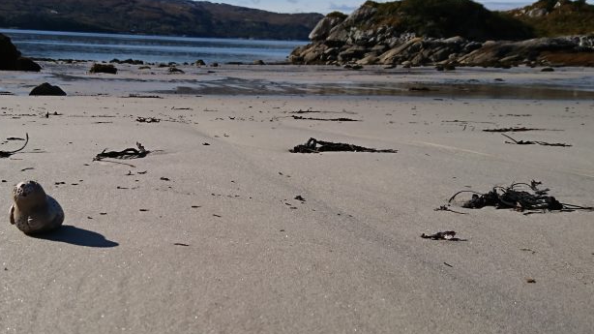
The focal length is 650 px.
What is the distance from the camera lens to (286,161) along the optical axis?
206 inches

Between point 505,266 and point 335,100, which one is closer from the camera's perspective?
point 505,266

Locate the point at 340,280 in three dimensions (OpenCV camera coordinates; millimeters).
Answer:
(160, 431, 2491)

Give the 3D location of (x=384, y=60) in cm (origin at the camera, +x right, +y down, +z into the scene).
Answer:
(532, -656, 4069)

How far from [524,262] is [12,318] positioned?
2151 mm

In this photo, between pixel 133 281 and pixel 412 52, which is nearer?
pixel 133 281

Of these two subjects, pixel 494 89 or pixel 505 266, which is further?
pixel 494 89

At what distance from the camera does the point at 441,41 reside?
4255 cm

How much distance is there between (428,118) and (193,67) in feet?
69.7

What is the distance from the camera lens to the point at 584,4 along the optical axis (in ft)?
221

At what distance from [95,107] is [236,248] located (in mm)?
7986

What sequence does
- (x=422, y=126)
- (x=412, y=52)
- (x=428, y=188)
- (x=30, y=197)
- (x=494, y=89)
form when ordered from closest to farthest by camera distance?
(x=30, y=197) < (x=428, y=188) < (x=422, y=126) < (x=494, y=89) < (x=412, y=52)

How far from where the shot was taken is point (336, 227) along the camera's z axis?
3268mm

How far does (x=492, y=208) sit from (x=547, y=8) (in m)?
71.2

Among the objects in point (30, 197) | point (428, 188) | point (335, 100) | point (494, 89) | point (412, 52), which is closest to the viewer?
point (30, 197)

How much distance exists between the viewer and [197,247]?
276cm

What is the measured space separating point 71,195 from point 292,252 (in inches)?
58.7

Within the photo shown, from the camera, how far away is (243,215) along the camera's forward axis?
337cm

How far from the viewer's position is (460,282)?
2.62 m

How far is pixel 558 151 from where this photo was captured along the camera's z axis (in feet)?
21.6

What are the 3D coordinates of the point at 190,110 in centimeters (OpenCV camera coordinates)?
(-173, -91, 1032)

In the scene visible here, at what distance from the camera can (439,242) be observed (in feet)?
10.5

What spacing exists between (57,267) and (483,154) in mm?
4711
